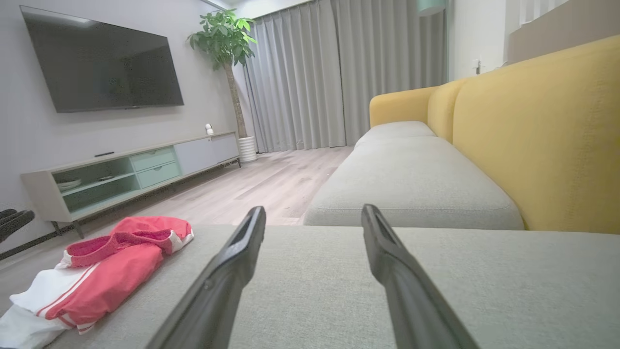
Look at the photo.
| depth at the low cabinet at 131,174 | 198 cm |
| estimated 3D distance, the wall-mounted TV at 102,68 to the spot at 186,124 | 101 cm |
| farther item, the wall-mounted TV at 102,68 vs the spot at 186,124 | The spot at 186,124 |
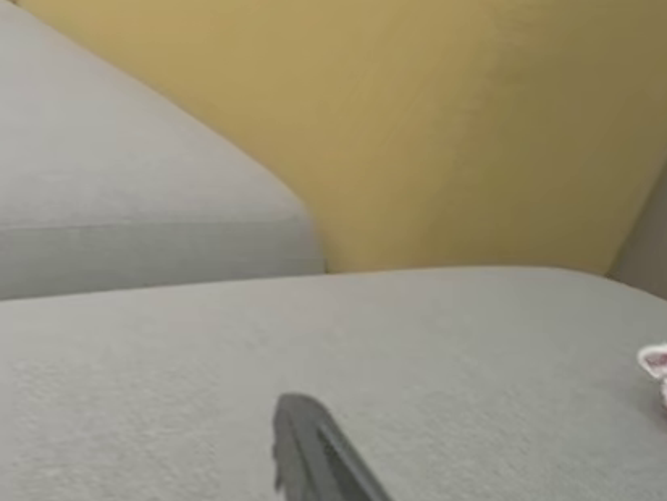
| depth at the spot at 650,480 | 38 cm |
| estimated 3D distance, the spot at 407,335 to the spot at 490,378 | 5 cm |
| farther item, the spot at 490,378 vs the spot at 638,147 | The spot at 638,147 |
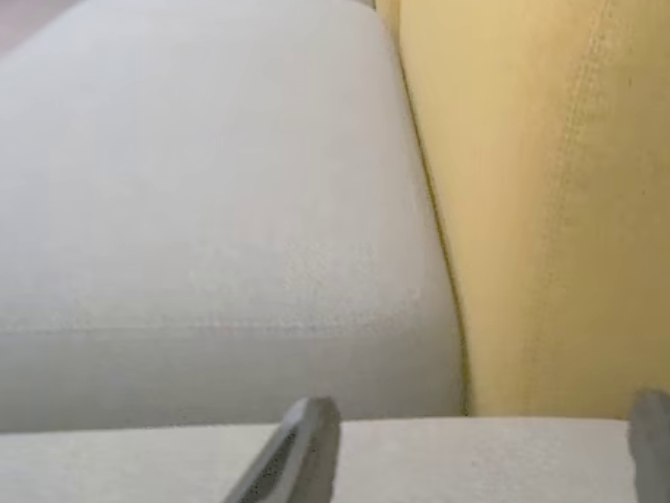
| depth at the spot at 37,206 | 67 cm |
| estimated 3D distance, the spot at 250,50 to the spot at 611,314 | 77 cm |
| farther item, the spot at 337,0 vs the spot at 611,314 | The spot at 337,0 |
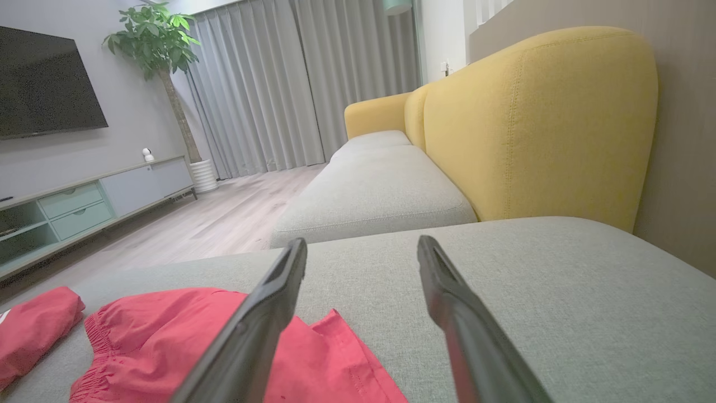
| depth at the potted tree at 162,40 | 276 cm |
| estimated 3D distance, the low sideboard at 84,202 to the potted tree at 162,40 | 195 cm |
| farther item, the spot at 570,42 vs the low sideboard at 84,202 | The low sideboard at 84,202 |
